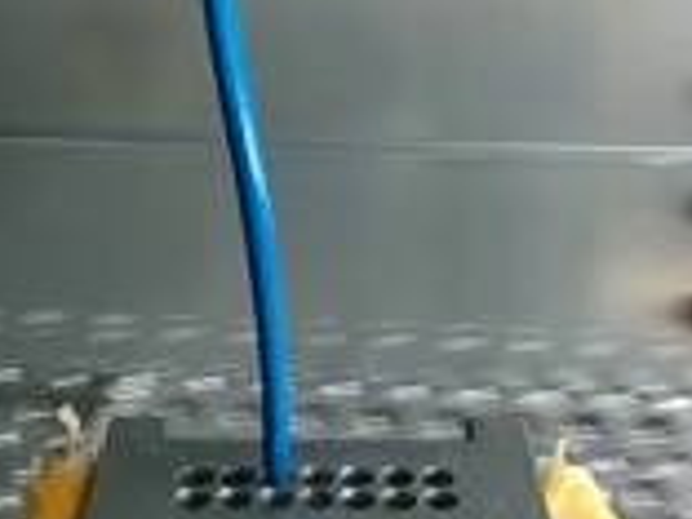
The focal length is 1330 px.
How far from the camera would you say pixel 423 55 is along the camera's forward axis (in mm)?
362

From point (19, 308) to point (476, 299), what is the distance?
13.1 centimetres

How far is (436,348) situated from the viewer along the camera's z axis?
1.258ft

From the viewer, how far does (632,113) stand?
36.7 cm

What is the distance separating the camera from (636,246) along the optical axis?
37.6 centimetres

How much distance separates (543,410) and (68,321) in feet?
0.459

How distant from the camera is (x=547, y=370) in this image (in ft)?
1.264

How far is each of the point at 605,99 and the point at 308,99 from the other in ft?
0.263

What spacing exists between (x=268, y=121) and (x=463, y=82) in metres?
0.054

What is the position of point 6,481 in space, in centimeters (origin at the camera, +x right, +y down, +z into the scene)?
(-10.1, 6.6, 39.3)

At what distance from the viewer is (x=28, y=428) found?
389 millimetres

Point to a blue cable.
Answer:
(232, 126)

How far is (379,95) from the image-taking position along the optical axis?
1.198ft

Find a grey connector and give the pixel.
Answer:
(312, 490)

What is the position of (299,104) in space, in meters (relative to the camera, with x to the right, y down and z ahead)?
(-0.013, -0.042, 0.365)

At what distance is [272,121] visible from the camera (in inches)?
14.42
